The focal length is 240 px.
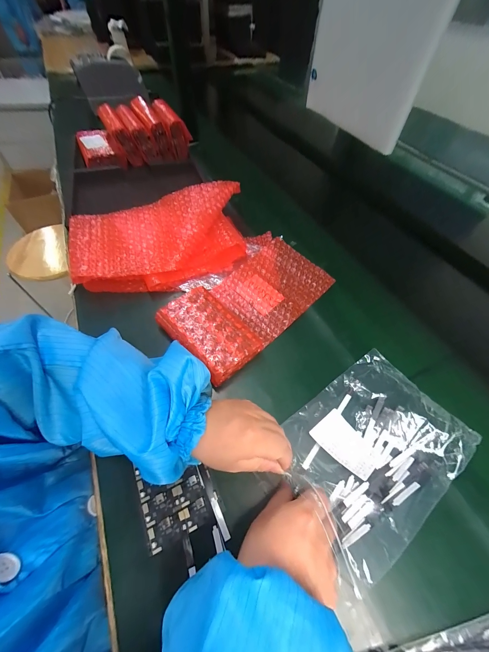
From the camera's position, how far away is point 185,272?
1.392 feet

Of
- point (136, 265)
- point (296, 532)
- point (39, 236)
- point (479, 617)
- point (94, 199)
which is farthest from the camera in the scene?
point (39, 236)

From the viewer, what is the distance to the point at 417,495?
257 millimetres

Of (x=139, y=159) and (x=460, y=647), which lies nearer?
(x=460, y=647)

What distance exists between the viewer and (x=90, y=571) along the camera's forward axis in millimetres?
219

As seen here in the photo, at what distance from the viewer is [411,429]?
290mm

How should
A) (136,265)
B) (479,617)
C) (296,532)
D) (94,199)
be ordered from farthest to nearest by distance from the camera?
(94,199) → (136,265) → (479,617) → (296,532)

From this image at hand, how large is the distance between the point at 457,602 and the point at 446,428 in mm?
152

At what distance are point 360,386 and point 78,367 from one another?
1.067 ft

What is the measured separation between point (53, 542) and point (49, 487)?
0.182ft

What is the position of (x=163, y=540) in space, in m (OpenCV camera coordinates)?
(-0.079, 0.210, 0.238)

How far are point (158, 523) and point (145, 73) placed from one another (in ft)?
6.77

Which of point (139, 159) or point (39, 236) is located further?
point (39, 236)

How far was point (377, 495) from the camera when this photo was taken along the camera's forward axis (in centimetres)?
26.2

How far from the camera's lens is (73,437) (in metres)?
0.21

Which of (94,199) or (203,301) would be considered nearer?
(203,301)

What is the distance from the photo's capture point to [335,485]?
26.7cm

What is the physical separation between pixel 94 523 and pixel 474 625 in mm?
360

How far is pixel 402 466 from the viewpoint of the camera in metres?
0.28

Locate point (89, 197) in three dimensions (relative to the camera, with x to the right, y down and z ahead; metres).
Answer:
(-0.405, -0.336, 0.635)

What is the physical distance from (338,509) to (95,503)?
0.26m

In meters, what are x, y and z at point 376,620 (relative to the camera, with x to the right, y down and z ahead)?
(0.116, 0.258, 0.214)

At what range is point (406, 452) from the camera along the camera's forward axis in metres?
0.28
